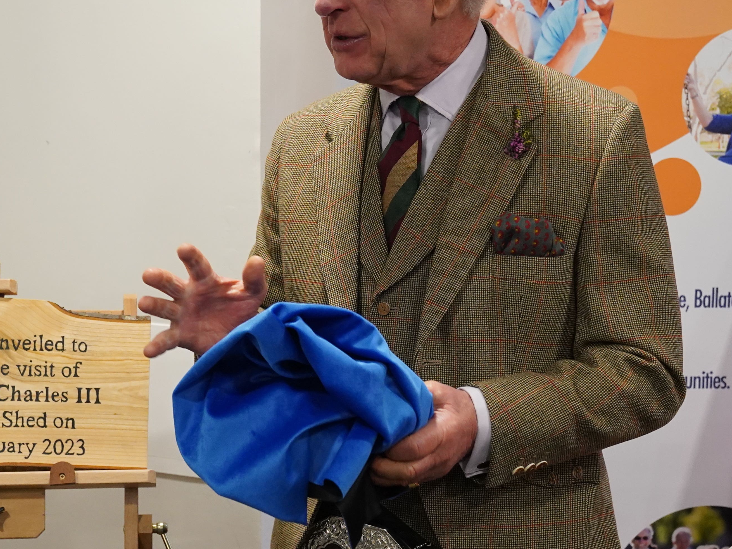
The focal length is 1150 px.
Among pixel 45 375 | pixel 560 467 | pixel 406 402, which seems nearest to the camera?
pixel 406 402

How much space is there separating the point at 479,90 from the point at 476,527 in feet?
1.90

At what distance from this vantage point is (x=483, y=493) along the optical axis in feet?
4.86

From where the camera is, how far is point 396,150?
5.25 feet

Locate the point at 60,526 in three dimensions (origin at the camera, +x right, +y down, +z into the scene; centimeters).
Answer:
(-73, 61, 276)

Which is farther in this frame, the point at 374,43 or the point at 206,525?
the point at 206,525

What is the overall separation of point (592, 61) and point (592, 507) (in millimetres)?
1286

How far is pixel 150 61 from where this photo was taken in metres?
2.58

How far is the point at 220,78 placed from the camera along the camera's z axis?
2.51 meters

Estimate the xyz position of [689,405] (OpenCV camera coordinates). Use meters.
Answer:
(0.71, 0.29, 2.58)

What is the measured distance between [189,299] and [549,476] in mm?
518

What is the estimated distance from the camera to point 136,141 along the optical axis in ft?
8.59

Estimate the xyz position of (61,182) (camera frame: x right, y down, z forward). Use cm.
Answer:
(-73, -22, 271)

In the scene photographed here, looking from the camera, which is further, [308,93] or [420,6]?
[308,93]

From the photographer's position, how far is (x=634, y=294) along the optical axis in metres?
1.48

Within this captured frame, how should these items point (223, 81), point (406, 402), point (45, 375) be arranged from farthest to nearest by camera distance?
point (223, 81) > point (45, 375) > point (406, 402)

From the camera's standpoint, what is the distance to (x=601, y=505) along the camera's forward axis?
1551mm

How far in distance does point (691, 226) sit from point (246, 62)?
3.42 ft

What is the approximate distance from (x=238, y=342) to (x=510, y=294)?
403mm

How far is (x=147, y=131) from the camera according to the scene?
8.54 ft

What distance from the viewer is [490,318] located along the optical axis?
1.50 meters

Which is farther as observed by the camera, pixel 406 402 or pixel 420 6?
pixel 420 6

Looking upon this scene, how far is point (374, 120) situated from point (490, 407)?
1.54 feet
